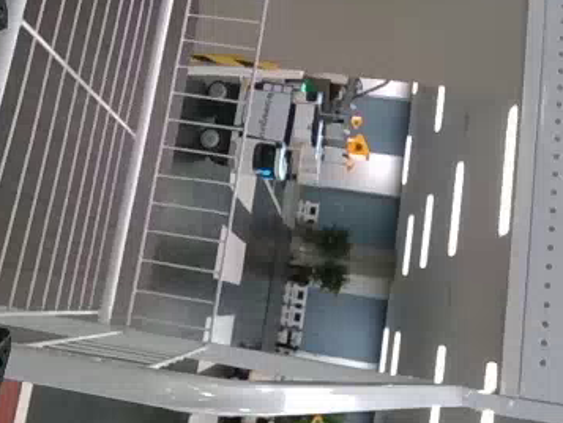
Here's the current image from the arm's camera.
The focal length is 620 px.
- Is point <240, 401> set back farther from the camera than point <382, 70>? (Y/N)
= N.
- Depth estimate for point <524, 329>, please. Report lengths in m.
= 0.534
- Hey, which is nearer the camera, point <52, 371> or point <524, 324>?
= point <52, 371>
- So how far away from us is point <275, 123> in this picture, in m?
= 4.654
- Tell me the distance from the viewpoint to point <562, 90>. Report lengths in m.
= 0.563
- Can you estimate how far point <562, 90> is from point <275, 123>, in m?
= 4.139
